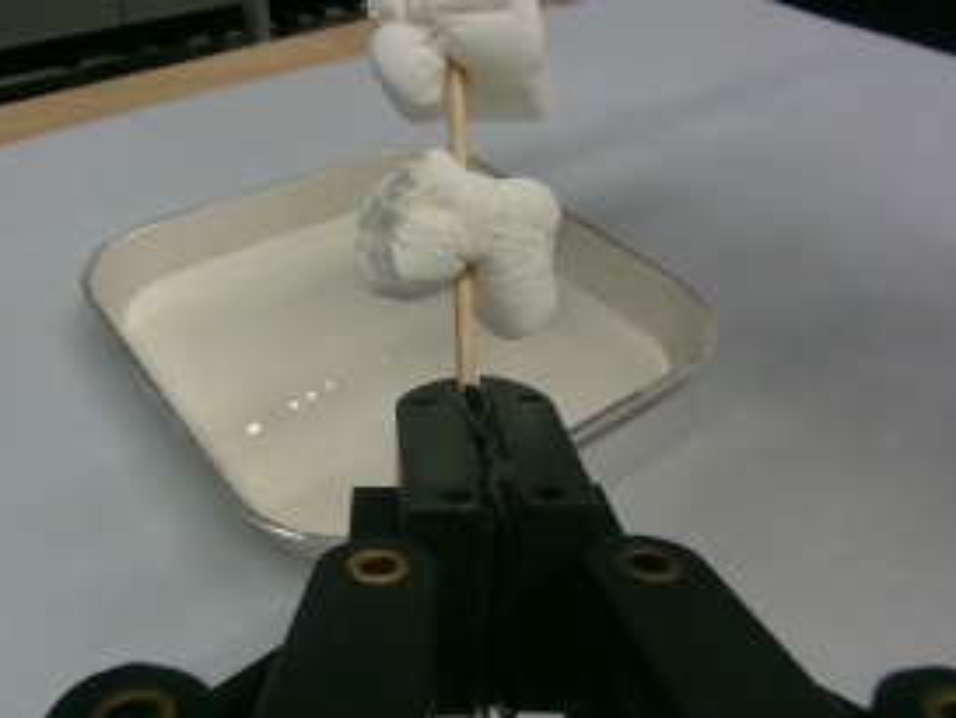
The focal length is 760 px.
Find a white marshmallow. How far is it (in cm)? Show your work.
Pixel: (481, 33)
Edge pixels: (372, 61), (544, 61)
Apparent size = 544 - 372 = 172 px
Real size: about 3.7 cm
Depth = focal length * real size / apparent size = 760 * 3.7 / 172 = 16.3 cm
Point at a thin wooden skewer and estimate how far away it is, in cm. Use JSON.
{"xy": [453, 68], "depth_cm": 16.1}
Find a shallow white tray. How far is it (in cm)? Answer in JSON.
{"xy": [278, 359], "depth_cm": 22.9}
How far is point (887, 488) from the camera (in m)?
0.198
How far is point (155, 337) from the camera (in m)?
0.235
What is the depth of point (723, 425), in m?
0.214
